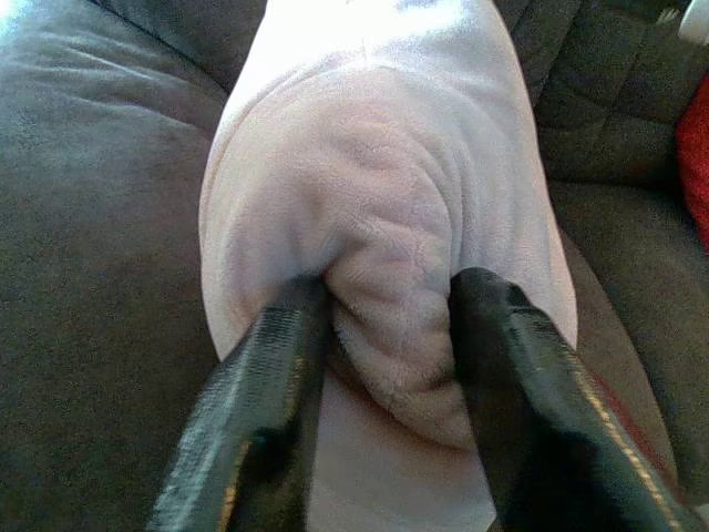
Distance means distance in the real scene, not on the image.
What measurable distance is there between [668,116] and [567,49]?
0.27 metres

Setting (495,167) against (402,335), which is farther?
(495,167)

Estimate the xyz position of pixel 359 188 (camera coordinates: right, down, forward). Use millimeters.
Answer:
(0, -14, 85)

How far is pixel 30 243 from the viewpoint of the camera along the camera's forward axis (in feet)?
0.87

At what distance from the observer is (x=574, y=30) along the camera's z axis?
0.66 m

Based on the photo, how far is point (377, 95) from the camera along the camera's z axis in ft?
0.32

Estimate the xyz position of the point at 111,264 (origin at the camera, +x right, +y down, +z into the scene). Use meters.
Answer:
(-0.152, 0.001, 0.274)

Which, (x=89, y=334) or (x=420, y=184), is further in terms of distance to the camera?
(x=89, y=334)

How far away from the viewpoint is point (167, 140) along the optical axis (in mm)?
380

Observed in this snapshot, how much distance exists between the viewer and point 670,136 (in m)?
0.81

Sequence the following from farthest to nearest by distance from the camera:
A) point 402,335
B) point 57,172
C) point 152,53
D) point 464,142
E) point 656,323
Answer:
point 656,323, point 152,53, point 57,172, point 464,142, point 402,335

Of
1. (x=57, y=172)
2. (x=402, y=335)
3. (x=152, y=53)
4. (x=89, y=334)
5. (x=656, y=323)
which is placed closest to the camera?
(x=402, y=335)

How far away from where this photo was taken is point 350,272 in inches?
3.37

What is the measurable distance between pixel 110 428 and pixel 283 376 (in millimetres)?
198

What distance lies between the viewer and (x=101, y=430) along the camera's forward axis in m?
0.21

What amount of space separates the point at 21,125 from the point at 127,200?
0.10 metres

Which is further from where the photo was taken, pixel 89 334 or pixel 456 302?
pixel 89 334

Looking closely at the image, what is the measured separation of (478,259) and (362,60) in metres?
0.06

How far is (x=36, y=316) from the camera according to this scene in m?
0.24

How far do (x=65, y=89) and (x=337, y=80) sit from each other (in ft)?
1.20

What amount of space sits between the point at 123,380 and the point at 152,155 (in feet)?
0.64

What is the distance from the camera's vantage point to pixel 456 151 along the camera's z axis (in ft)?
0.33

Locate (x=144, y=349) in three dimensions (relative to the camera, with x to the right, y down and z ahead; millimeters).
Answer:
(-120, 48, 250)
